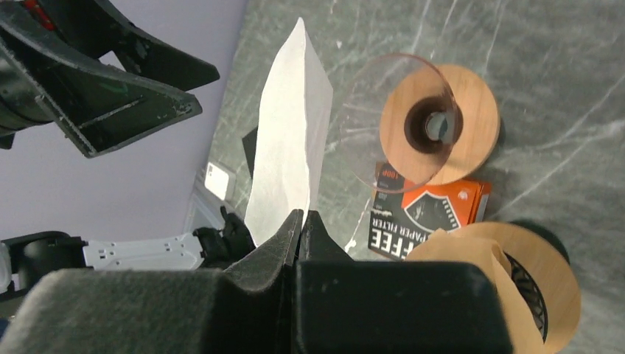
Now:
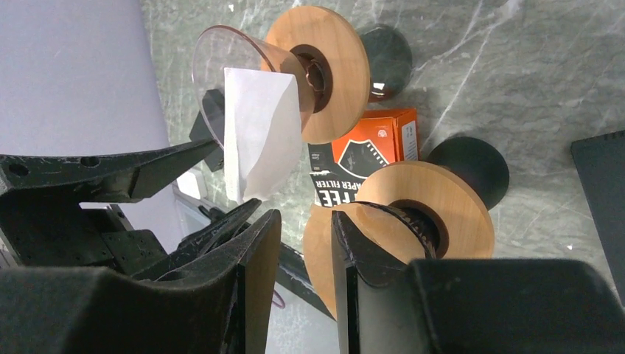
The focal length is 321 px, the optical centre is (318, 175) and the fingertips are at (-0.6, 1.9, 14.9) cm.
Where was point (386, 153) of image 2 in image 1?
[460, 214]
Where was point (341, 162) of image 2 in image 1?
[408, 209]
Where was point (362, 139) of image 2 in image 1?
[439, 194]
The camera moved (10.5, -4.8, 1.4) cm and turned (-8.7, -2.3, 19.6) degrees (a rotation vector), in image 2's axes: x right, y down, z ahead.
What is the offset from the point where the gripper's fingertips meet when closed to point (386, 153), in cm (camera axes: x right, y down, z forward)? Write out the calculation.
In image 1: (460, 214)
Lens distortion: small
Without the rotation = (460, 214) rotated by (8.7, 2.3, -19.6) degrees = (473, 113)
Shift in x = 473 − 386 = 87 px
Pixels from centre = 473 − 318 = 155 px
Depth = (focal length × move right − pixels from centre × move ahead) ÷ shift = (321 × 10.5 − 155 × 1.4) ÷ 87 = (3370.5 − 217) ÷ 87 = 3153.5 ÷ 87 = 36.2 cm
Right of the camera = (x − centre x) × depth ÷ focal length = (386 − 318) × 36.2 ÷ 321 = 7.7 cm
Down from the camera = (y − centre y) × depth ÷ focal length = (153 − 175) × 36.2 ÷ 321 = -2.5 cm
Offset = (right, down, depth) − fingertips = (7.7, -2.5, 36.2) − (-0.6, 1.9, 14.9) = (8.3, -4.4, 21.3) cm
Between the fingers? no
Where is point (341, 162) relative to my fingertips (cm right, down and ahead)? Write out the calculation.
In image 1: (408, 209)
Lens distortion: small
Without the rotation = (408, 209) rotated by (8.7, 2.3, -19.6) degrees = (420, 126)
Shift in x = 420 − 341 = 79 px
Pixels from centre = 420 − 318 = 102 px
Depth = (focal length × move right − pixels from centre × move ahead) ÷ shift = (321 × 10.5 − 102 × 1.4) ÷ 79 = (3370.5 − 142.8) ÷ 79 = 3227.7 ÷ 79 = 40.9 cm
Right of the camera = (x − centre x) × depth ÷ focal length = (341 − 318) × 40.9 ÷ 321 = 2.9 cm
Down from the camera = (y − centre y) × depth ÷ focal length = (162 − 175) × 40.9 ÷ 321 = -1.7 cm
Offset = (right, down, depth) − fingertips = (2.9, -1.7, 40.9) − (-0.6, 1.9, 14.9) = (3.5, -3.6, 26.0) cm
Between the fingers? no
